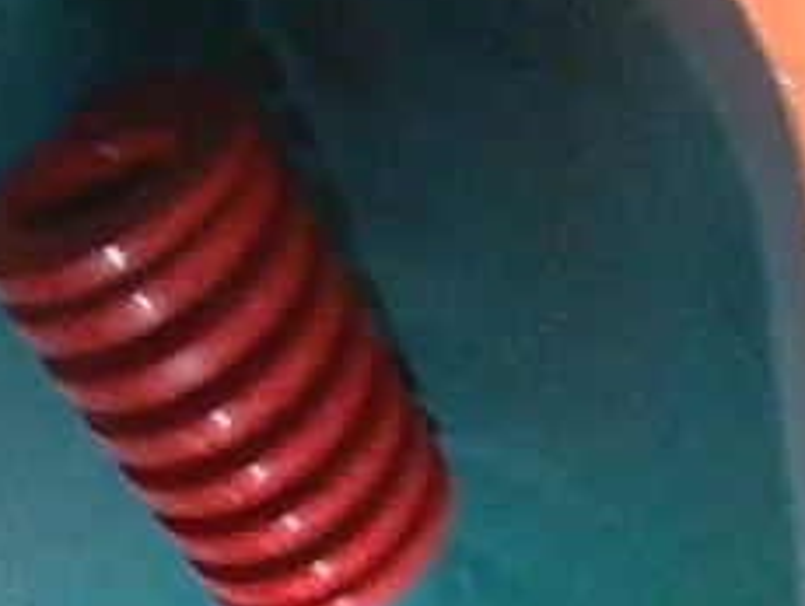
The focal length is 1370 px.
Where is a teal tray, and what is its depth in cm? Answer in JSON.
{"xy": [750, 246], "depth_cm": 9.5}
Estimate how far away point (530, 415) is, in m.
0.128
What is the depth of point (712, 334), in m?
0.102
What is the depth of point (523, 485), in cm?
13.6
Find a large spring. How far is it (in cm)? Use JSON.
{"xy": [204, 352], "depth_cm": 11.9}
